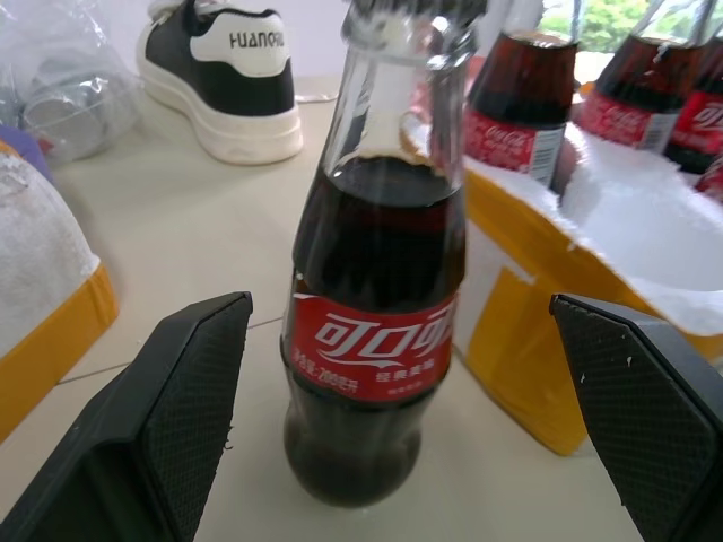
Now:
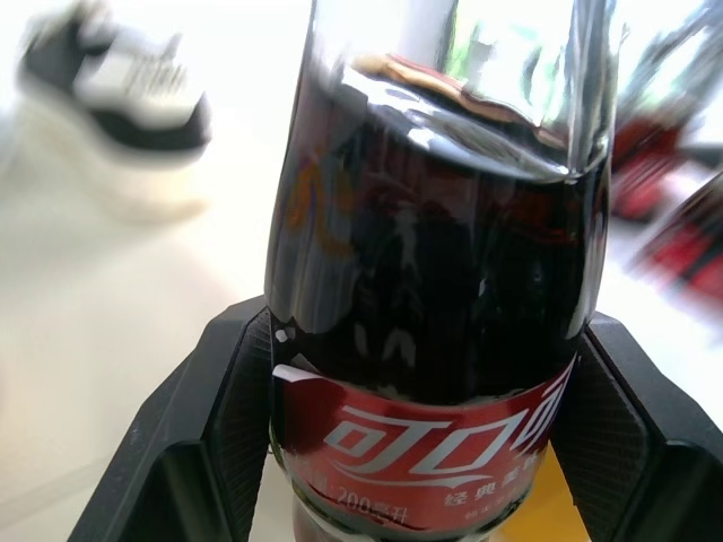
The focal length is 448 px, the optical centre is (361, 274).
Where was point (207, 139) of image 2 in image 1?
[295, 95]
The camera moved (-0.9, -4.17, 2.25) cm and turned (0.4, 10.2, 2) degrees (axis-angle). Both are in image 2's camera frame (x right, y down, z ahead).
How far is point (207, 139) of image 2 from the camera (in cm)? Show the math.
Same point in image 1: (295, 95)
Lens distortion: small
Without the rotation = (295, 95) rotated by (-0.4, -10.2, -2) degrees = (204, 95)
Parallax in y = 95 - 139 = -44 px
Pixels from centre = 95 - 274 = -179 px
Depth = (focal length * move down - pixels from centre * move ahead) / parallax = (448 * (-4.17) - (-179) * 2.25) / (-44) = (-1868.16 - (-402.75)) / (-44) = -1465.41 / (-44) = 33.3 cm
